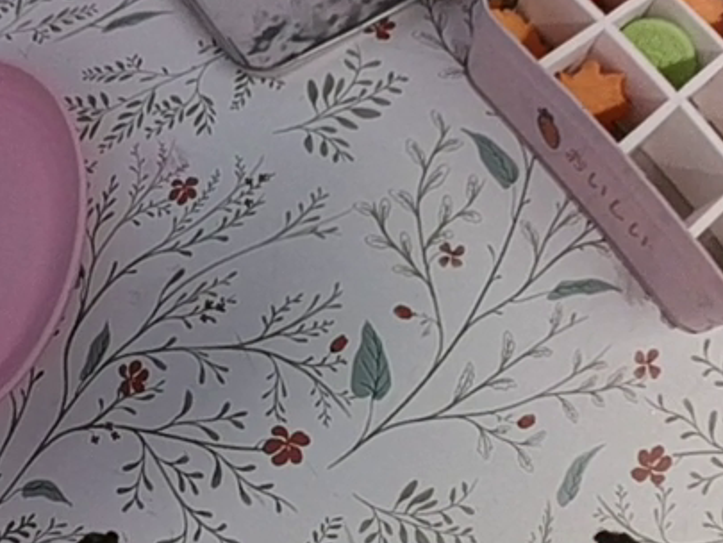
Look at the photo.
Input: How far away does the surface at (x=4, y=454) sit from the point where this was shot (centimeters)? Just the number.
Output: 25.2
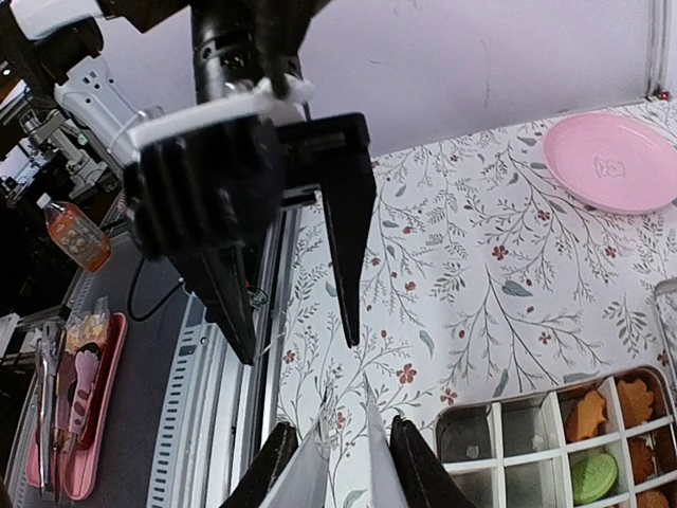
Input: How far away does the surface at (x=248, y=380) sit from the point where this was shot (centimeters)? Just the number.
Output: 37.1
